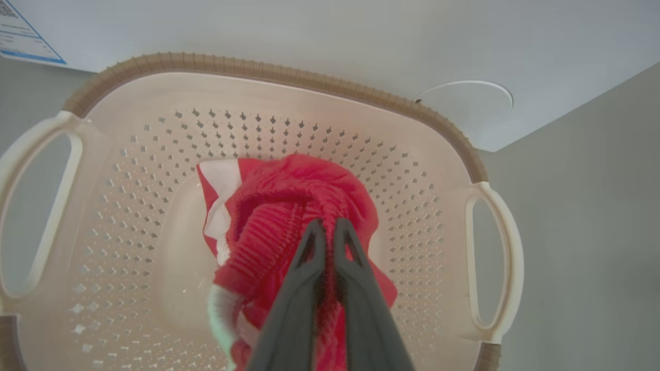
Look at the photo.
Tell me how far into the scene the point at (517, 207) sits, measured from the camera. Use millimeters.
392 mm
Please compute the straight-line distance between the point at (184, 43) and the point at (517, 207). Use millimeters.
461 mm
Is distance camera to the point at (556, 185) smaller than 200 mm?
no
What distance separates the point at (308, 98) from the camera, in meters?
0.214 m
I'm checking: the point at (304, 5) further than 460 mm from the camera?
no
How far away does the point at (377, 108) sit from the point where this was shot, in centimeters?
21.6 cm
